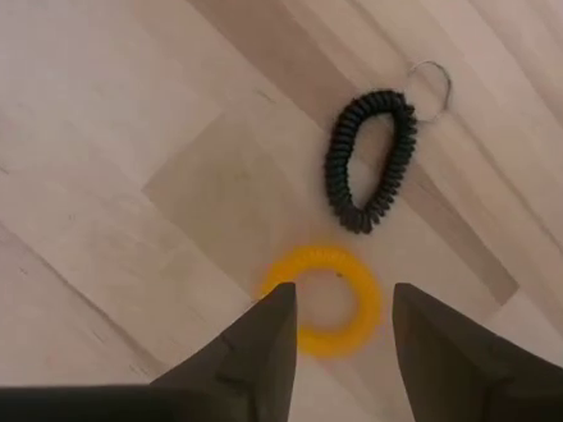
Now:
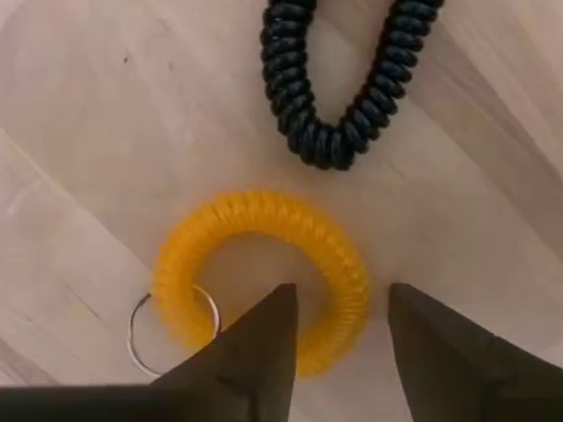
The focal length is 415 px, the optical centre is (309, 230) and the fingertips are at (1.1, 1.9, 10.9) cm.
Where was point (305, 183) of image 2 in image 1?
[345, 243]
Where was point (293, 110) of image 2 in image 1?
[345, 202]
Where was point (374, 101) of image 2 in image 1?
[382, 197]
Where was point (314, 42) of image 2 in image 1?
[351, 169]
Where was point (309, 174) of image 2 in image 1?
[348, 238]
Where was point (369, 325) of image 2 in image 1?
[380, 319]
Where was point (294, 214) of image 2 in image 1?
[339, 258]
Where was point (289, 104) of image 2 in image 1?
[343, 199]
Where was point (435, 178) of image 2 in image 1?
[414, 236]
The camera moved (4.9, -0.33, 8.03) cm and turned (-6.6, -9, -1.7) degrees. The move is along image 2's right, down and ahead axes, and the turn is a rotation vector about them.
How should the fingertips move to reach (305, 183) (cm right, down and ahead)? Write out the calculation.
In image 1: (345, 243)
Lens distortion: small
With the camera's turn undone = (345, 243) rotated by (6.6, 9, 1.7) degrees = (413, 197)
Disparity in x = 413 - 305 = 108 px
Pixels from centre = 413 - 309 = 104 px
Depth = (focal length · move right - pixels from centre · move ahead) / disparity = (415 · 4.9 - 104 · 8.03) / 108 = (2033.5 - 835.12) / 108 = 1198.38 / 108 = 11.1 cm
Right of the camera = (x - centre x) · depth / focal length = (305 - 309) · 11.1 / 415 = -0.1 cm
Down from the camera = (y - centre y) · depth / focal length = (183 - 230) · 11.1 / 415 = -1.3 cm
From the fingertips = (right, down, depth) - fingertips = (-0.1, -1.3, 11.1) - (1.1, 1.9, 10.9) = (-1.2, -3.2, 0.2) cm
Would closing now pinch that exact spot? no
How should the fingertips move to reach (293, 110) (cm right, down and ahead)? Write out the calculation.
In image 1: (345, 202)
Lens distortion: small
With the camera's turn undone = (345, 202) rotated by (6.6, 9, 1.7) degrees = (415, 154)
Disparity in x = 415 - 293 = 122 px
Pixels from centre = 415 - 309 = 106 px
Depth = (focal length · move right - pixels from centre · move ahead) / disparity = (415 · 4.9 - 106 · 8.03) / 122 = (2033.5 - 851.18) / 122 = 1182.32 / 122 = 9.7 cm
Right of the camera = (x - centre x) · depth / focal length = (293 - 309) · 9.7 / 415 = -0.4 cm
Down from the camera = (y - centre y) · depth / focal length = (110 - 230) · 9.7 / 415 = -2.8 cm
From the fingertips = (right, down, depth) - fingertips = (-0.4, -2.8, 9.7) - (1.1, 1.9, 10.9) = (-1.5, -4.7, -1.2) cm
Would closing now pinch that exact spot? no
